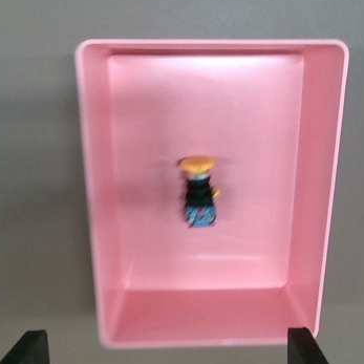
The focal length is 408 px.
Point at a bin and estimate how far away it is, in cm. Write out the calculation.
Position in the image: (95, 197)
Edges: (87, 193), (333, 193)
Apparent span = 333 − 87 = 246 px
True span ≈ 24.5 cm
Distance = focal length × true span / apparent span = 408 × 24.5 / 246 = 40.6 cm
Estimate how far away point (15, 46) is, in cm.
44.2
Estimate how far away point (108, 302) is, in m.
0.48
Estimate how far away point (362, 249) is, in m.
0.53
